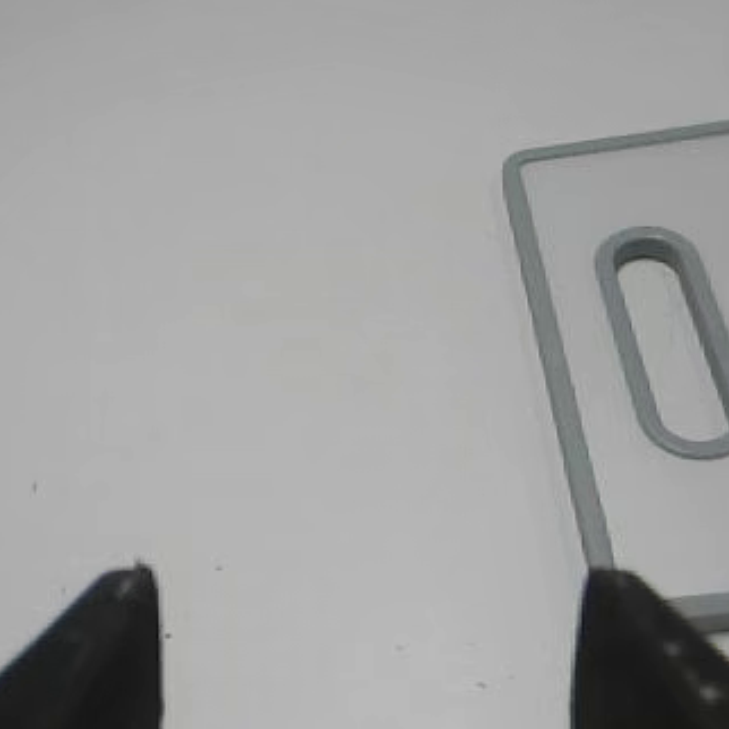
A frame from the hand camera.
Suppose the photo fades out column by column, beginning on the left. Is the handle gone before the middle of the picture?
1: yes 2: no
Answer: 2: no
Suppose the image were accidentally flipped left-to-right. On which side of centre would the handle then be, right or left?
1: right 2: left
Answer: 2: left
